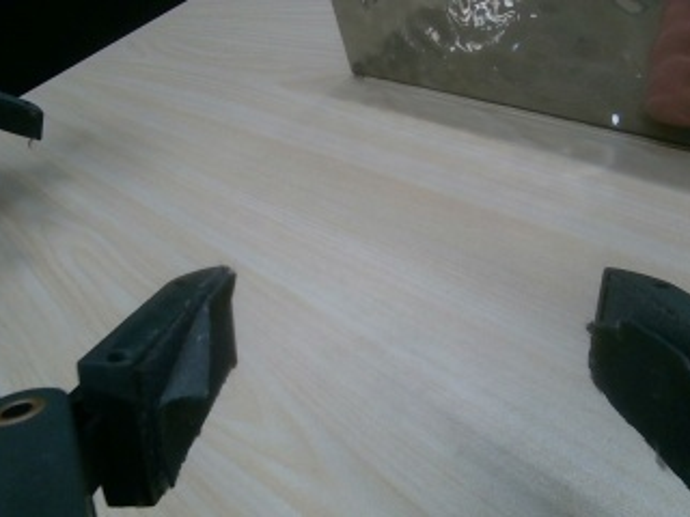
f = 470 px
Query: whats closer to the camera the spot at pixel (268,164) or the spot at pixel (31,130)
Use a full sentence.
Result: Between the spot at pixel (268,164) and the spot at pixel (31,130), the one more in the foreground is the spot at pixel (268,164).
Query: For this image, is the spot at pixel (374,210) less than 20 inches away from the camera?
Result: Yes
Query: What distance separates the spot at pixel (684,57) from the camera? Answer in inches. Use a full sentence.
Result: The spot at pixel (684,57) has a depth from the camera of 6.8 inches.
